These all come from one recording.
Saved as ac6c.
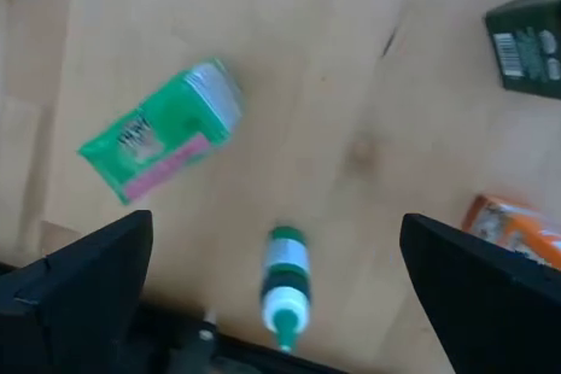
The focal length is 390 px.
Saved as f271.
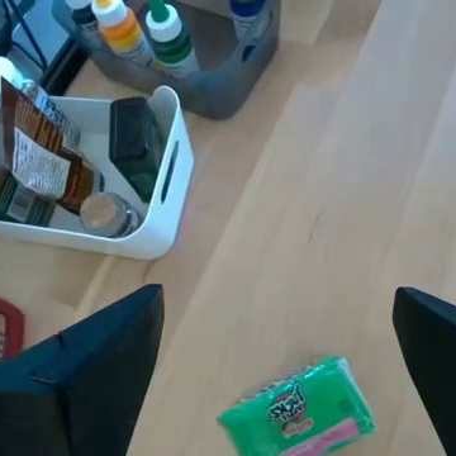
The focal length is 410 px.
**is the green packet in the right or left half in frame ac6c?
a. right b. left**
b

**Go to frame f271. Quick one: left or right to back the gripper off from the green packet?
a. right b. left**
b

